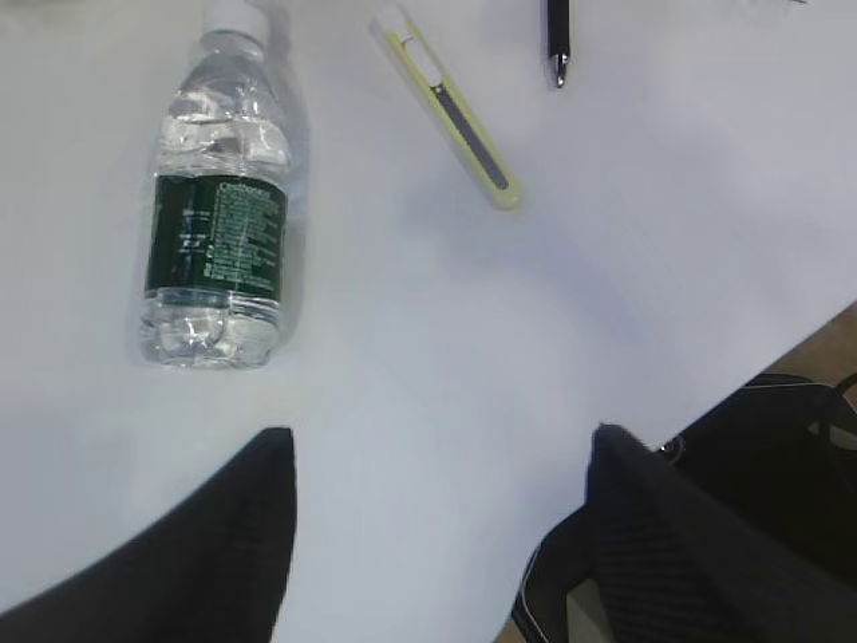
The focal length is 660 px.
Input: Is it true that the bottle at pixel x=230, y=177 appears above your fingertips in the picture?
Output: yes
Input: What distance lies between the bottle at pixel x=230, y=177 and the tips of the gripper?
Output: around 213 mm
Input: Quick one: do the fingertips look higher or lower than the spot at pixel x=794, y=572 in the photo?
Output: higher
